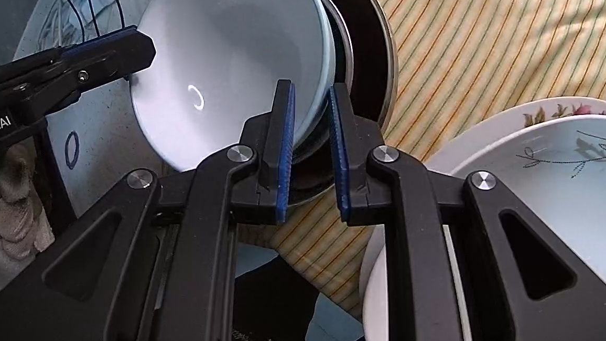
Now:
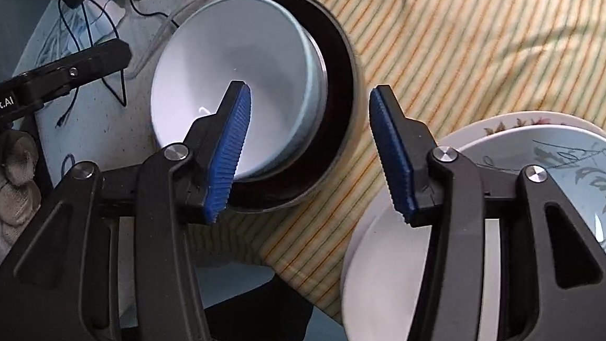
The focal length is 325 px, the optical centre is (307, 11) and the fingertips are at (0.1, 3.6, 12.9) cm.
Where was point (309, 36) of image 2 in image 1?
[327, 2]
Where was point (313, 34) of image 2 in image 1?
out of view
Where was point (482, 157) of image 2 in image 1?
[523, 148]
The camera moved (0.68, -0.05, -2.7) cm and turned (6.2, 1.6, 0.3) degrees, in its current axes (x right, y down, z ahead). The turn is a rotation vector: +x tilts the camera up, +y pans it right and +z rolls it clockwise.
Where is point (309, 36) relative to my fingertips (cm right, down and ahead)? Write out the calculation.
Same point in image 1: (327, 2)
Lens distortion: small
Without the rotation = (327, 2) rotated by (-6.2, -1.6, -0.3) degrees = (318, 37)
Parallax in x = 318 - 309 = 9 px, too small to triangulate
Estimated depth ≈ 16.9 cm
Right of the camera = (x - centre x) * depth / focal length = (309 - 307) * 16.9 / 325 = 0.1 cm
Down from the camera = (y - centre y) * depth / focal length = (36 - 11) * 16.9 / 325 = 1.3 cm
From the fingertips = (right, down, depth) - fingertips = (0.1, 1.3, 16.9) - (0.1, 3.6, 12.9) = (0.0, -2.3, 4.0) cm
Is that point where the fingertips would close? no
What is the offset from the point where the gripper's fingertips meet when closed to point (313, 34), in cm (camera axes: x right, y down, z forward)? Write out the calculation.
Same point in image 1: out of view, so can't triangulate
Estimated depth ≈ 18.2 cm
Right of the camera = (x - centre x) * depth / focal length = (313 - 307) * 18.2 / 325 = 0.3 cm
Down from the camera = (y - centre y) * depth / focal length = (34 - 11) * 18.2 / 325 = 1.3 cm
From the fingertips = (right, down, depth) - fingertips = (0.3, 1.3, 18.2) - (0.1, 3.6, 12.9) = (0.2, -2.3, 5.3) cm
Is that point where the fingertips would close? no
